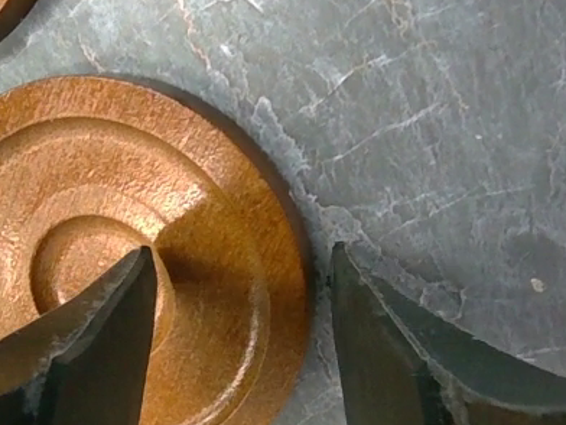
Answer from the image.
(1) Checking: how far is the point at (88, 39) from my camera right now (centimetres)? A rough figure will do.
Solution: 15 centimetres
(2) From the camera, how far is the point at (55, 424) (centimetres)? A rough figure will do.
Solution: 7 centimetres
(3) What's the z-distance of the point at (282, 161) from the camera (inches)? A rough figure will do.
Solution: 6 inches
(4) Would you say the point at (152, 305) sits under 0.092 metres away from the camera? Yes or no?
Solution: No
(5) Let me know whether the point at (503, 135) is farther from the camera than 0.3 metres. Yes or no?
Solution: No
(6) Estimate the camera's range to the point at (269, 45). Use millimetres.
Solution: 146 millimetres
